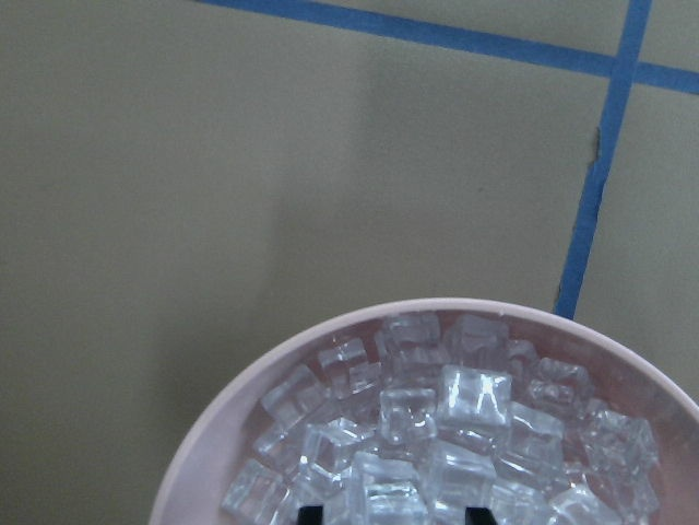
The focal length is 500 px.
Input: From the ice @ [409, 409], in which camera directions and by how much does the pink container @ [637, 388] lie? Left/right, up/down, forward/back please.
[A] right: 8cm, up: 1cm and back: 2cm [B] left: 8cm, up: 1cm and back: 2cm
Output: [A]
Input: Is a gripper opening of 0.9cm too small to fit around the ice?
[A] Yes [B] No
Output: [A]
